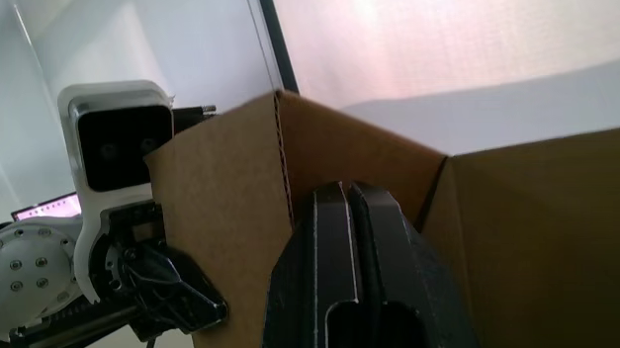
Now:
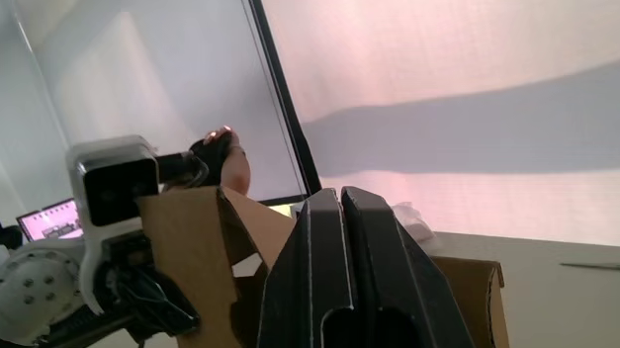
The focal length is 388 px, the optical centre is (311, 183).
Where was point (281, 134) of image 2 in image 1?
hidden
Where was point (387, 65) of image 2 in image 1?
[403, 57]
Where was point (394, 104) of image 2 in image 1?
[409, 98]
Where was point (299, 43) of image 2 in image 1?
[309, 35]
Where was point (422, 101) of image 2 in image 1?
[440, 94]
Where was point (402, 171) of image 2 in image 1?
hidden
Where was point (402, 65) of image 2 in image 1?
[420, 57]
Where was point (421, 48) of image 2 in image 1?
[441, 39]
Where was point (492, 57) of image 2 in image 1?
[518, 47]
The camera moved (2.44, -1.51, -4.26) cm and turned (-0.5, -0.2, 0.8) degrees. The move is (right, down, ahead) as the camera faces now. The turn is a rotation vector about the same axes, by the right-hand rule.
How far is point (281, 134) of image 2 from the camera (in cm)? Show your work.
Same point in image 1: hidden, so can't triangulate
Estimated depth ~ 108.5 cm
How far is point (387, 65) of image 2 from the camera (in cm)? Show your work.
Same point in image 1: (403, 57)
Lens distortion: small
With the camera's turn undone = (403, 57) rotated by (0.5, 0.2, -0.8) degrees = (403, 52)
Shift in x = 403 - 387 = 16 px
Pixels from centre = 403 - 311 = 92 px
Depth = (focal length * move right - pixels from centre * move ahead) / shift = (388 * 2.44 - 92 * (-4.26)) / 16 = (946.72 - (-391.92)) / 16 = 1338.64 / 16 = 83.7 cm
